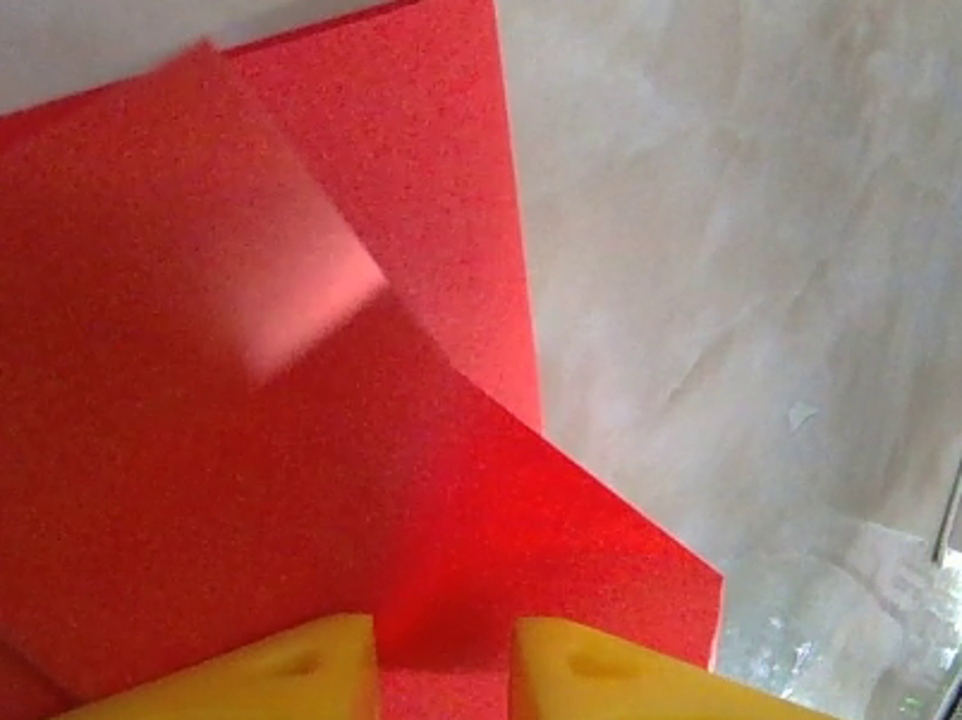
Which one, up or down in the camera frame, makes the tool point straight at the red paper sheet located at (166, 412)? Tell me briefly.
Direction: up.
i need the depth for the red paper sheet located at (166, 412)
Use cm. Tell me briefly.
Its depth is about 7.1 centimetres.
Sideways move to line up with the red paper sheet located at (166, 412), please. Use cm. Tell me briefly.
My estimate is 2.1 centimetres left.
